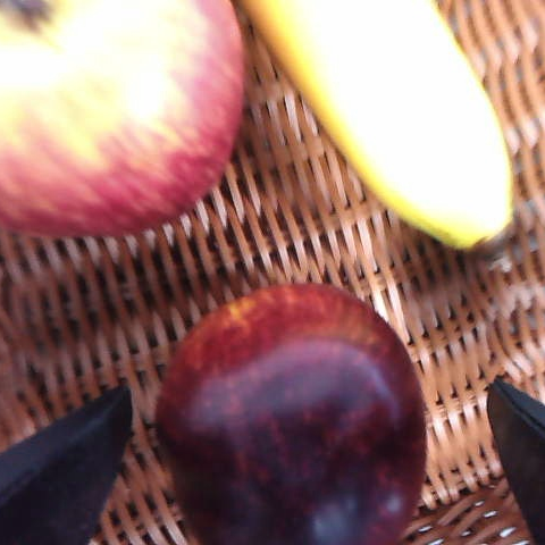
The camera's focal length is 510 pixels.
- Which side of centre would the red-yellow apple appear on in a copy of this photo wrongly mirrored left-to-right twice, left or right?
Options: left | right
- left
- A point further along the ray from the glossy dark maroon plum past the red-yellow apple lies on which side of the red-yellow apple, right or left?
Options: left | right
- left
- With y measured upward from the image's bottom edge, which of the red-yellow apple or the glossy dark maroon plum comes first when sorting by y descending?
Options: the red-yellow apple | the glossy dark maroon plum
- the red-yellow apple
